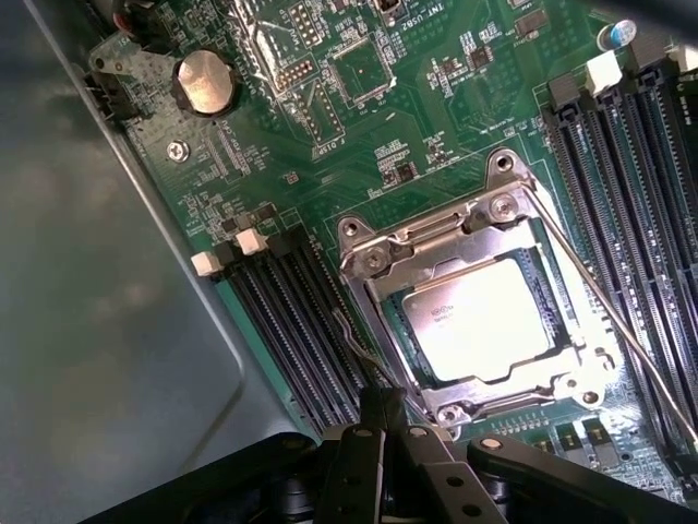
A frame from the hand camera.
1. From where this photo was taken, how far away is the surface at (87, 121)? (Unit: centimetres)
About 15.0 centimetres.
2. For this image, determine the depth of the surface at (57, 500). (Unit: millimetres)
98 millimetres or so.
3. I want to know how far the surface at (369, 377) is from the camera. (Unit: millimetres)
I'd estimate 176 millimetres.
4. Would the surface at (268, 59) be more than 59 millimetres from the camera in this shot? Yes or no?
Yes
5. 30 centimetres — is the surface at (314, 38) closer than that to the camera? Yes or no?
Yes
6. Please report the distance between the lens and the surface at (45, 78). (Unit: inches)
Approximately 5.5 inches.
